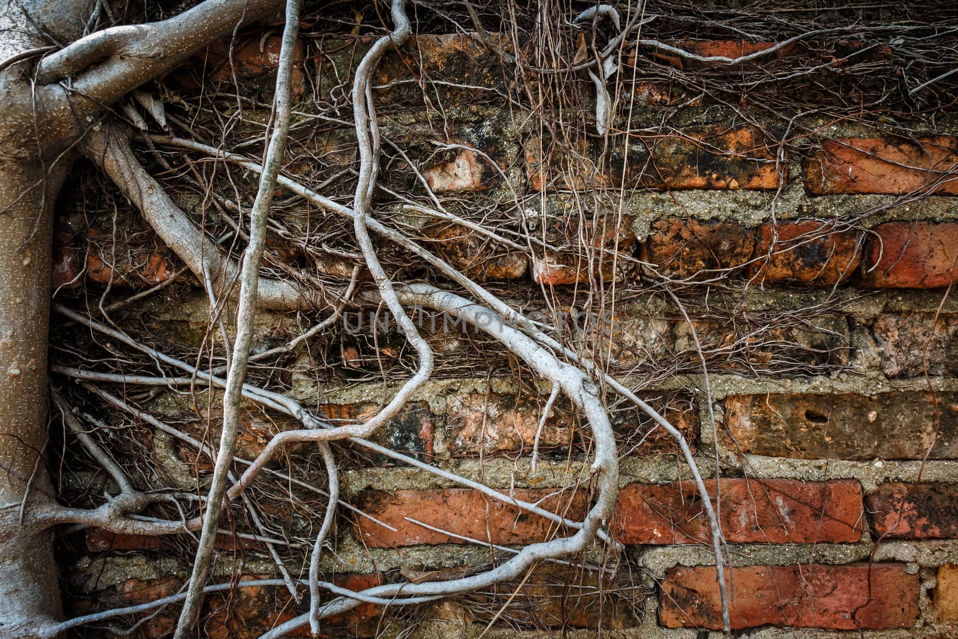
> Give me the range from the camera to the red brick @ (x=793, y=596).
Close to 51.9 centimetres.
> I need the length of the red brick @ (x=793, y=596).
It's 22.0 centimetres long.
